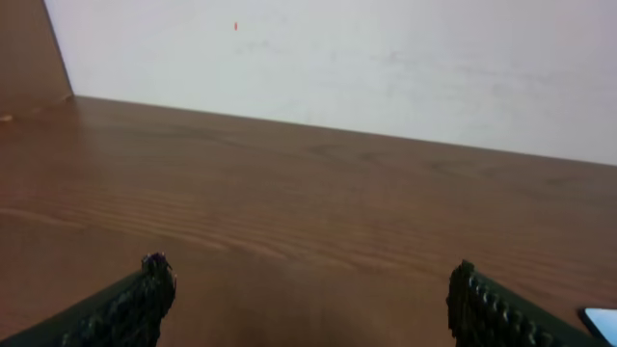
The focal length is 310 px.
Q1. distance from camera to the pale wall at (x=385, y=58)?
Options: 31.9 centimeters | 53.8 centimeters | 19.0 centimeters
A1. 53.8 centimeters

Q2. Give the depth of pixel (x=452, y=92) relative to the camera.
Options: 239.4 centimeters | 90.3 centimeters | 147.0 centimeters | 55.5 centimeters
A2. 55.5 centimeters

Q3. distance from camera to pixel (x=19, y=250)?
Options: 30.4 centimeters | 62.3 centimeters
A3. 30.4 centimeters

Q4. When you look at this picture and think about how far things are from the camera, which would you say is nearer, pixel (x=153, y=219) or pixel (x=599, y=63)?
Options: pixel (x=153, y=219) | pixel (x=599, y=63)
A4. pixel (x=153, y=219)

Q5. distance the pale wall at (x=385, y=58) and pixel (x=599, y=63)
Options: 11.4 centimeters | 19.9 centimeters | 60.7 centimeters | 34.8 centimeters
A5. 34.8 centimeters

